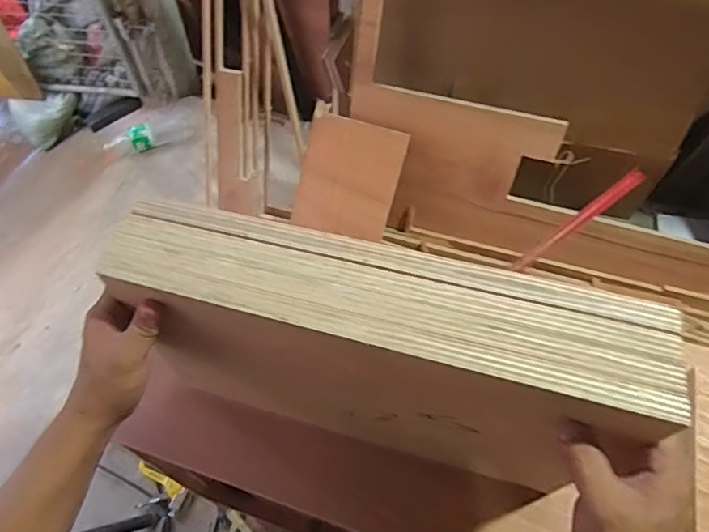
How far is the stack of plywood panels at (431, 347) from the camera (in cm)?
49.0
